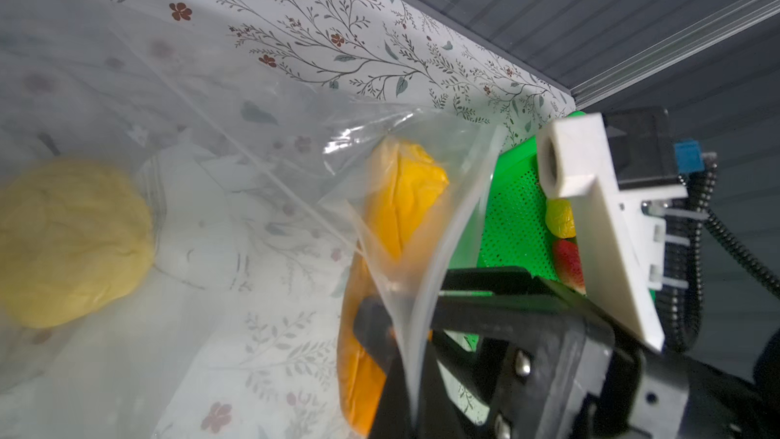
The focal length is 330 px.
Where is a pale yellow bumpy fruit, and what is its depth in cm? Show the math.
Location: (62, 240)
Edge pixels: (29, 171), (98, 308)
Span in the image = √((98 - 29)² + (308 - 171)²) = 153 px
Physical span ≈ 8.3 cm
Depth = focal length · physical span / span in the image = 330 · 8.3 / 153 = 17.9 cm
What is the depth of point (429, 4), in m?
0.532
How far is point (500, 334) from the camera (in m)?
0.111
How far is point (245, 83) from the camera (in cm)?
29.3
